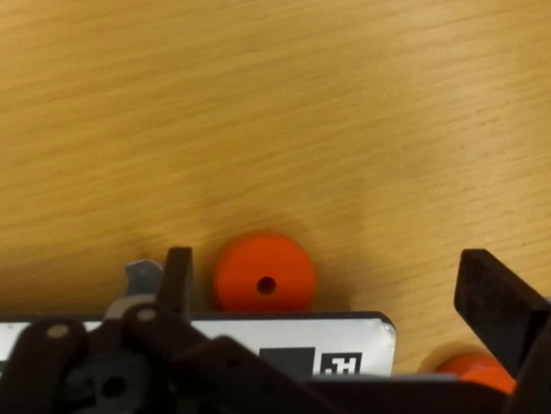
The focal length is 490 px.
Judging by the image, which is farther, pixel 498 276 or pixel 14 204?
pixel 14 204

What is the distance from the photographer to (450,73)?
187 millimetres

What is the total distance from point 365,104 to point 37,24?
116 mm

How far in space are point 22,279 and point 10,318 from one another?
0.02 metres

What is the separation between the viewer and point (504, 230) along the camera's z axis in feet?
0.67

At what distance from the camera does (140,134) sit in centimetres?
16.8

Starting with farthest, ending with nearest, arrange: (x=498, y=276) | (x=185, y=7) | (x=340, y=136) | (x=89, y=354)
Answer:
(x=340, y=136) → (x=185, y=7) → (x=498, y=276) → (x=89, y=354)

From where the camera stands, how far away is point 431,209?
0.20 m

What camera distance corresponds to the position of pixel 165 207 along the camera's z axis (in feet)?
0.57

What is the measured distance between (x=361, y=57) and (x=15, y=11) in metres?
0.12

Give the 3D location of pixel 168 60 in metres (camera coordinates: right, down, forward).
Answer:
(-0.036, -0.050, 0.165)

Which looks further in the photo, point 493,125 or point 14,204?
point 493,125

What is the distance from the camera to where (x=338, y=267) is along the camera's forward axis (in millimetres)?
194

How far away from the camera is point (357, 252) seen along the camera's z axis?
0.638ft

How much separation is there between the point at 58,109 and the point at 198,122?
0.05 meters

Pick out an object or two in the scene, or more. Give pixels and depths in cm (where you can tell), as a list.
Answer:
- wooden tabletop [232,100]: 17.2 cm
- orange ring [264,256]

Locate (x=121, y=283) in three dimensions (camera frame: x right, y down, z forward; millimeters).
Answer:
(-57, 28, 178)

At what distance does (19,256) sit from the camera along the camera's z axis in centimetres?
16.8
